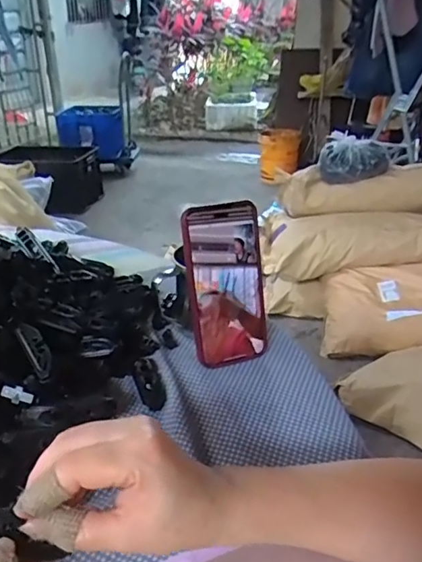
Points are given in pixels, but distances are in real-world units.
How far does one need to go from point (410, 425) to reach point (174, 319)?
118.6 centimetres

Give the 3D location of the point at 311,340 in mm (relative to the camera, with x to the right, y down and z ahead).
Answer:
(417, 251, 2186)

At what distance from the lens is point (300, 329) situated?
2.23 meters

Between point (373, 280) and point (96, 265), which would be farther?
point (373, 280)

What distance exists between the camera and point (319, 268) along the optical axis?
2123 millimetres

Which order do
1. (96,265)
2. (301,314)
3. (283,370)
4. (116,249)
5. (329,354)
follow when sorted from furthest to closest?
(301,314)
(329,354)
(116,249)
(96,265)
(283,370)

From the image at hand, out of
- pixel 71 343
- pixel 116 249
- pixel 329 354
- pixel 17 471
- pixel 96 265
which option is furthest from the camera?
pixel 329 354

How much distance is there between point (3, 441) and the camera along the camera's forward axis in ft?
1.31

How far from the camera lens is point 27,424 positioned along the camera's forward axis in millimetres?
415

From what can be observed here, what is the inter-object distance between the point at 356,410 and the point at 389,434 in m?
0.12

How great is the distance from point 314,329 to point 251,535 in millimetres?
1962

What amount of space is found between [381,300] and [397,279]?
0.406ft

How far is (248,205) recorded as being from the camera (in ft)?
1.71

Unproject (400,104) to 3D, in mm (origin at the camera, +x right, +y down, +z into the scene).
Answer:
(885, -816, 2587)

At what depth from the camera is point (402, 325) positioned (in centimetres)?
193.2

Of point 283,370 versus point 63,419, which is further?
point 283,370

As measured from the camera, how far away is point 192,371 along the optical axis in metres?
0.53

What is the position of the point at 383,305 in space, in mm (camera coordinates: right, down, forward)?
(633, 94, 1940)

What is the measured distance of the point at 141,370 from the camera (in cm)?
50.5

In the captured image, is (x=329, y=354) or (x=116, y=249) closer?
(x=116, y=249)

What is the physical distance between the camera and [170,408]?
46.7cm

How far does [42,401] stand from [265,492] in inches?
8.27
